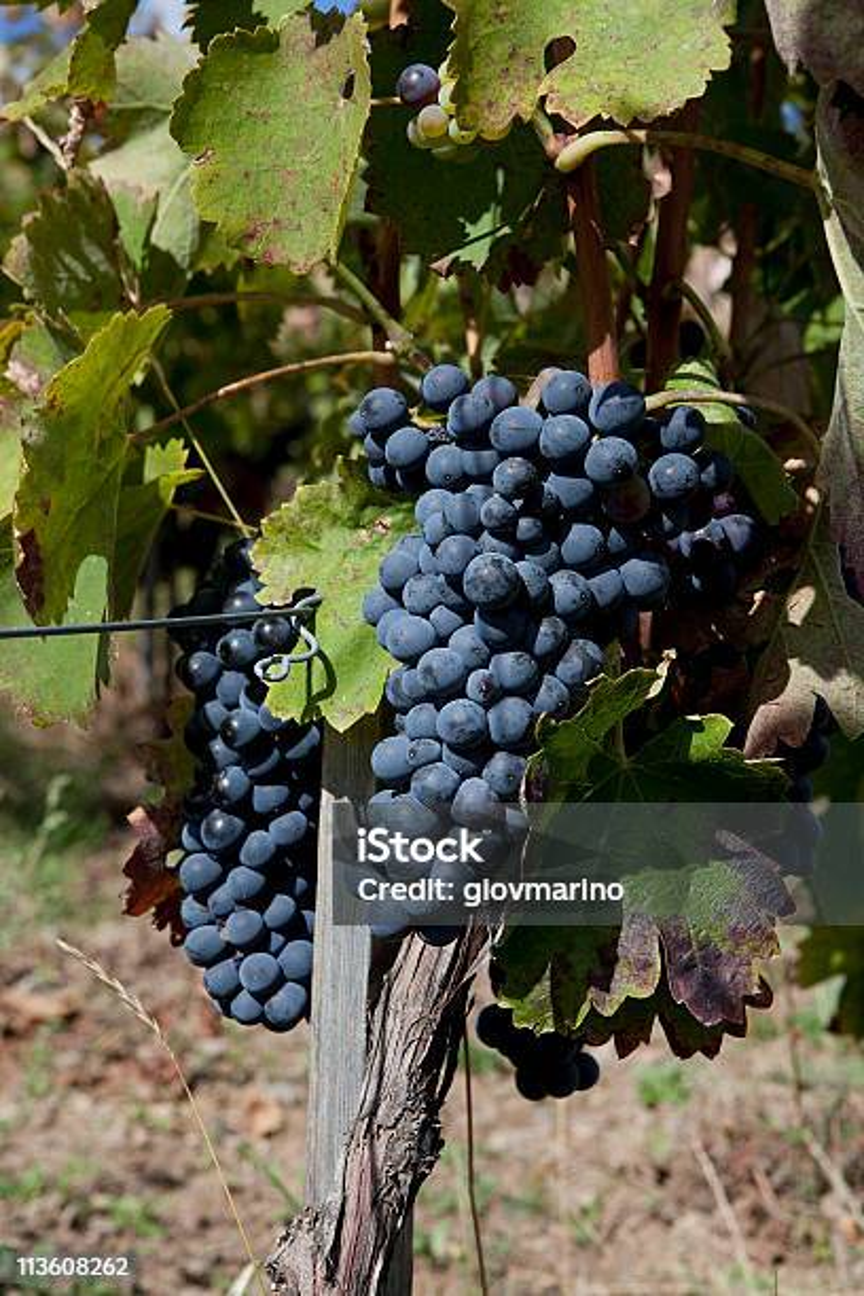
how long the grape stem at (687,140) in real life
About 91 millimeters
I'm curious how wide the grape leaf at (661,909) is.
About 116 millimeters
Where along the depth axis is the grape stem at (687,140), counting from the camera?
About 844 millimeters
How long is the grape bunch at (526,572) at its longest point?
About 188 millimeters
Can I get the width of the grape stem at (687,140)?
About 5 millimeters
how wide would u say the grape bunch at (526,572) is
About 131 millimeters
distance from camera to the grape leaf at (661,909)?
About 841 millimeters
